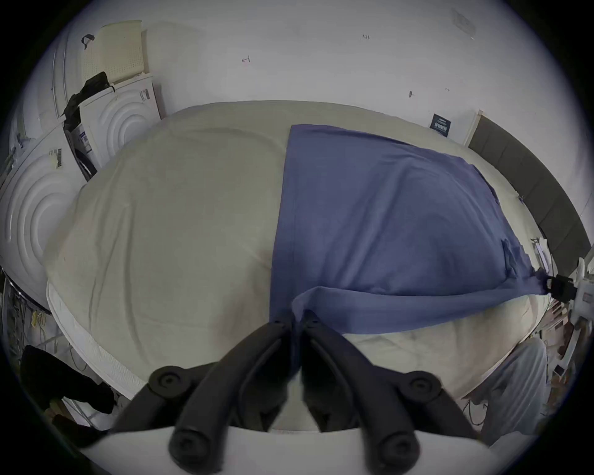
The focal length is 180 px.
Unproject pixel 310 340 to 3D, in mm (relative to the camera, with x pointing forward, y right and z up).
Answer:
(77, 6, -51)

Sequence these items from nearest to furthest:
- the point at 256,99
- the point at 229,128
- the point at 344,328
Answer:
the point at 344,328 → the point at 229,128 → the point at 256,99

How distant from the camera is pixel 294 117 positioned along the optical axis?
48.2cm

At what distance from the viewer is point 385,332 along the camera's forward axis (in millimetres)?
145

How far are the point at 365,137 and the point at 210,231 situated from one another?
38.7cm

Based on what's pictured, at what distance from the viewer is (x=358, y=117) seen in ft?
1.89

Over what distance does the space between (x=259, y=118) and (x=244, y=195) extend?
38.7 centimetres

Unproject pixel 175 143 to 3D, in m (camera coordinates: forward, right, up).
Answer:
(0.366, -0.341, 0.264)

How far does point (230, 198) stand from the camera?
233 millimetres

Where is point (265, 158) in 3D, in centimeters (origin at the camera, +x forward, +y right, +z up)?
(29.3, -5.8, 14.5)

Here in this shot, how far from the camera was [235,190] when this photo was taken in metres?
0.24

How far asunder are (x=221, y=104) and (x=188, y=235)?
3.125ft

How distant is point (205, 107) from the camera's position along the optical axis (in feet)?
2.32

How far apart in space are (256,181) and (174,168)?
200 millimetres

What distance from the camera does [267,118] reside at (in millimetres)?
459

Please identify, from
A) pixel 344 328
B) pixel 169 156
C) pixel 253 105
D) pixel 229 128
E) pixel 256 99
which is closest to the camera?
pixel 344 328

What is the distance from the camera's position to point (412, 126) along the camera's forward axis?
662mm

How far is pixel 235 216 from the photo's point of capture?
0.706 feet

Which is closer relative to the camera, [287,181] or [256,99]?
[287,181]

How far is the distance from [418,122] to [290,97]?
837 millimetres

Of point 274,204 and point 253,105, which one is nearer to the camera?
point 274,204

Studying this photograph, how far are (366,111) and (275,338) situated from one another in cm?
103.9
